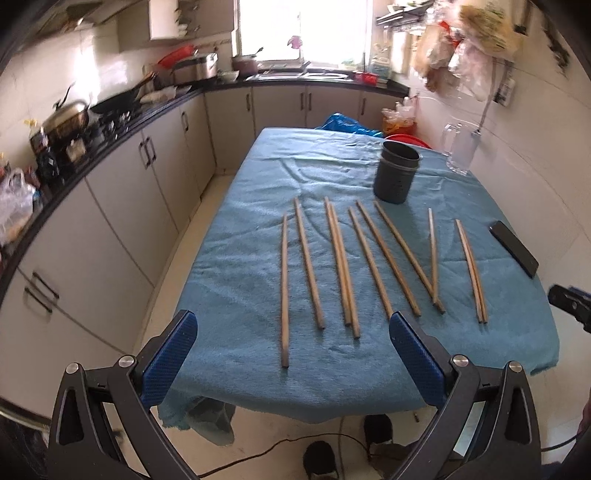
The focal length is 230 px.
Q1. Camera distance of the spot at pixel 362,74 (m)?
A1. Approx. 1.215 meters.

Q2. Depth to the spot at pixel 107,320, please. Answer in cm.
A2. Approx. 64.0 centimeters.

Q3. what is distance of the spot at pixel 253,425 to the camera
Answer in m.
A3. Approx. 0.674 meters.

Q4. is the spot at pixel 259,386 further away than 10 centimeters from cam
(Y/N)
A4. Y.

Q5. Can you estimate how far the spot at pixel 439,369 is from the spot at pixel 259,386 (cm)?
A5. Approx. 18.7 centimeters.

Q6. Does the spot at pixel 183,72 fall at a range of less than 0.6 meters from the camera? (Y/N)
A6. N.

